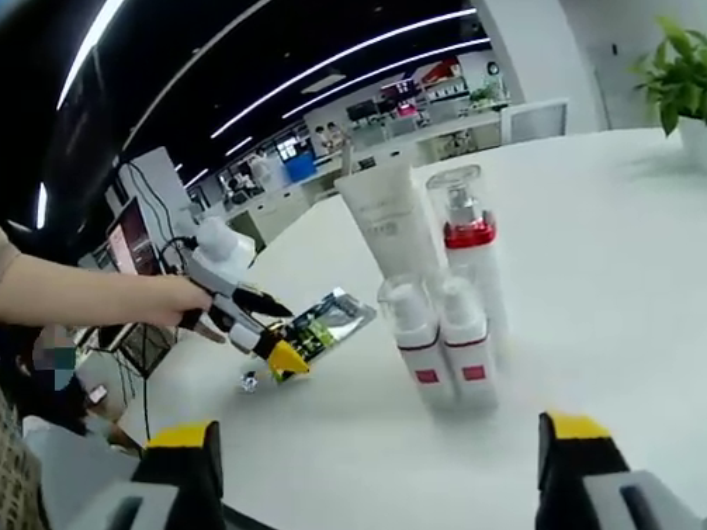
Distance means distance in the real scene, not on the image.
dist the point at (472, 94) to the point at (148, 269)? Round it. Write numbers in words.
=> seventeen feet
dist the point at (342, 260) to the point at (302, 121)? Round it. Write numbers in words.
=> nineteen feet
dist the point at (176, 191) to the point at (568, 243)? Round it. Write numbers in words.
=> sixteen feet
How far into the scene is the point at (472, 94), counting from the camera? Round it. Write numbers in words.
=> thirteen feet
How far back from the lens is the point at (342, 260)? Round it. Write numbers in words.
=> two feet
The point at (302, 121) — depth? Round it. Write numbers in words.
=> eighteen feet
